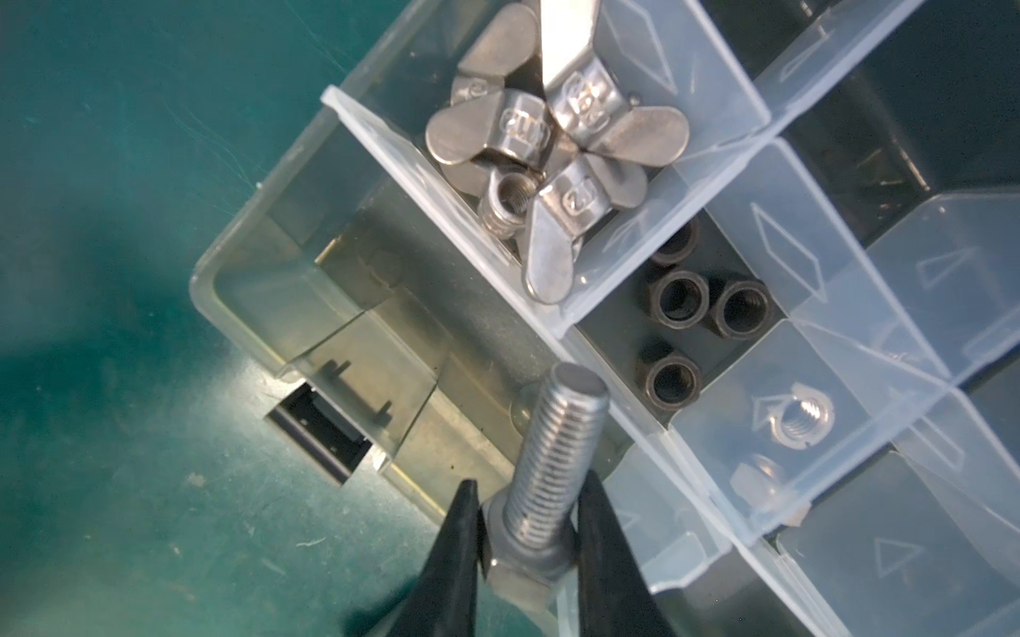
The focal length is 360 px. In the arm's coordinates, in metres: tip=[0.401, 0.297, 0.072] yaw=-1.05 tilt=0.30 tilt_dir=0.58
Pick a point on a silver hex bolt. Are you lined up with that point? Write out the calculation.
Silver hex bolt: pixel (552, 469)
Where the gripper would land: (510, 510)
Error right in the picture: about 0.010 m
Error up in the picture: about 0.021 m
Picture right, in the arm's axes = (cos(yaw), sin(yaw)) = (cos(-1.05), sin(-1.05)) = (0.498, -0.867)
Picture up, in the arm's axes = (-sin(yaw), cos(yaw)) = (0.867, 0.498)
Move = error right * picture right + error up * picture up = 0.010 * (0.498, -0.867) + 0.021 * (0.867, 0.498) = (0.023, 0.002) m
New position = tip + move = (0.401, 0.297) + (0.023, 0.002) = (0.424, 0.299) m
Length of the move = sqrt(0.023^2 + 0.002^2) = 0.023 m
Lined up (within 0.02 m)? 0.023 >= 0.02, so no
